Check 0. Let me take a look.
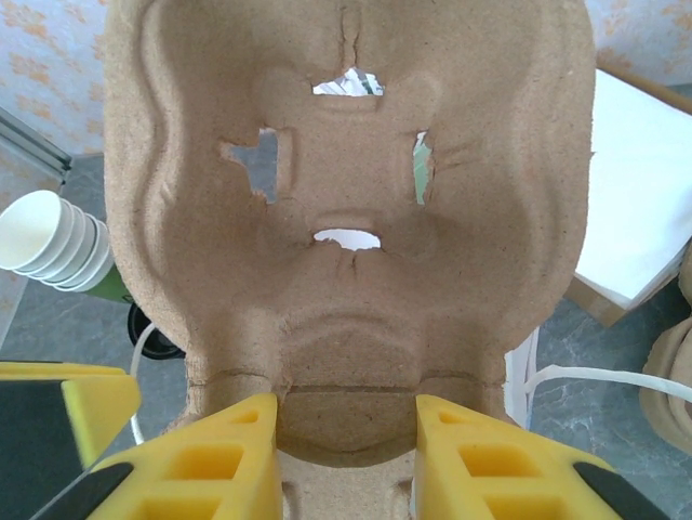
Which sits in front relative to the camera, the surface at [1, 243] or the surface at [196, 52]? surface at [196, 52]
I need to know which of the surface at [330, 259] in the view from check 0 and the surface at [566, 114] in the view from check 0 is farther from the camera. surface at [330, 259] in the view from check 0
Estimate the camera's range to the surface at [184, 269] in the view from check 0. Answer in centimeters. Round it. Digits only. 9
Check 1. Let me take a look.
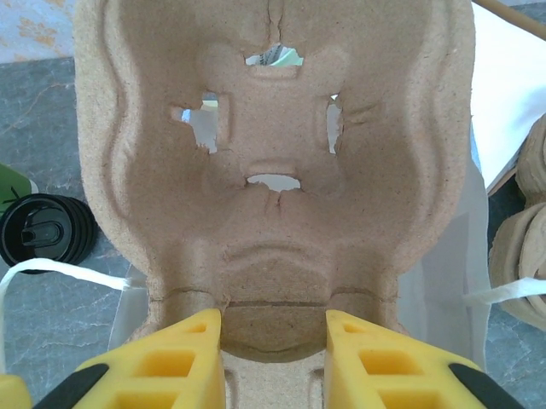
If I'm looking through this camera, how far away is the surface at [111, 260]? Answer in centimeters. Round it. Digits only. 41
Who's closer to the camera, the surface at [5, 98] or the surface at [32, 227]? surface at [32, 227]
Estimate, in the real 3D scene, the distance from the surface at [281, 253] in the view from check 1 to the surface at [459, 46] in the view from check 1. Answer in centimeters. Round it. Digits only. 7
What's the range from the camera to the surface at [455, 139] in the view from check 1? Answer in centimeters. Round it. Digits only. 9
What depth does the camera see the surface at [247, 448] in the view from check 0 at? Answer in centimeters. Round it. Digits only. 7
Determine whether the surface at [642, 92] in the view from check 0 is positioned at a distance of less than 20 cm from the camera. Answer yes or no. no
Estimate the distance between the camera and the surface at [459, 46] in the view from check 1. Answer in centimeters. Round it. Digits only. 8
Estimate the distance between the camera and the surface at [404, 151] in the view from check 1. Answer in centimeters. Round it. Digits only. 9
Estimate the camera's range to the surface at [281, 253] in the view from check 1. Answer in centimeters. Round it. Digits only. 9
